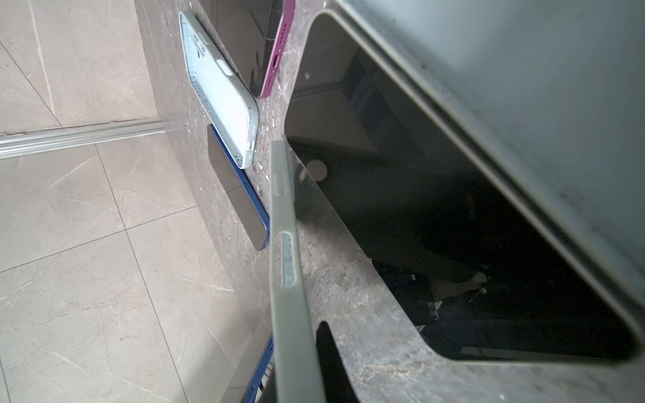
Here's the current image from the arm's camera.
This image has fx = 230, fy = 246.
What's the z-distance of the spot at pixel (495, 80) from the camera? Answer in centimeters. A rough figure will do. Depth: 6 cm.
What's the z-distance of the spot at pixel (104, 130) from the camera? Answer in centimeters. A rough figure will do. Depth: 66 cm.
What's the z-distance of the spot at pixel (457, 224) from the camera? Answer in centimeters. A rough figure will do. Depth: 8 cm.
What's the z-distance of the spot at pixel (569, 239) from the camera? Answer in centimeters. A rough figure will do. Depth: 6 cm.
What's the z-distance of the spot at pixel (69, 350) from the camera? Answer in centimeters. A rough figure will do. Depth: 49 cm.
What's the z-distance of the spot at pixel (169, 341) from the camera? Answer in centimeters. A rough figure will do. Depth: 56 cm.
